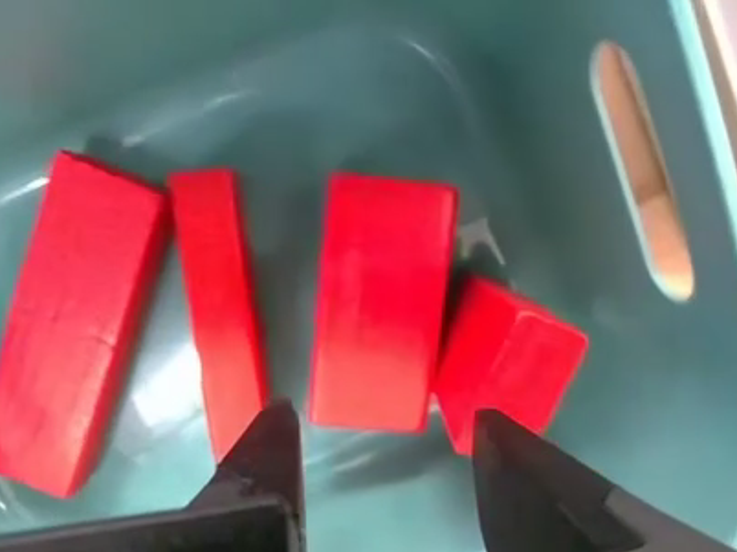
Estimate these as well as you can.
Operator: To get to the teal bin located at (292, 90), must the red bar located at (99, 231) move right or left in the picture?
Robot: right
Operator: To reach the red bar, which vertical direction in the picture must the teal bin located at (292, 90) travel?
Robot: down
